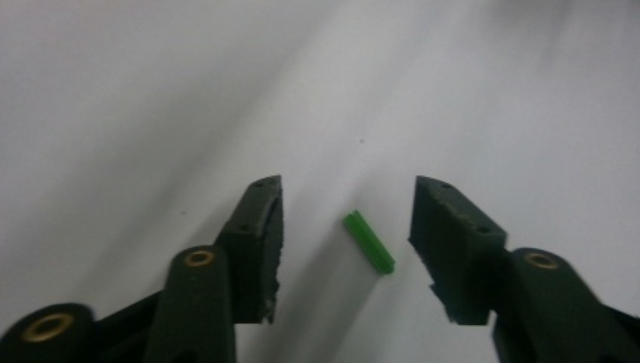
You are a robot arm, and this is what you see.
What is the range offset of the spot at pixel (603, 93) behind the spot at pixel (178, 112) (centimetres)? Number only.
4.6
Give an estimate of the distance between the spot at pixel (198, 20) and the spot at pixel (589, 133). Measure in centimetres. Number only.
19.4
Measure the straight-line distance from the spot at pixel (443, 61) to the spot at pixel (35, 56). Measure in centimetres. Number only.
17.4
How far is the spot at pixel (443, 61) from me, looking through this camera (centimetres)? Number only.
16.0
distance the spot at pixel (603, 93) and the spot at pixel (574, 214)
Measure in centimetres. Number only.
7.8
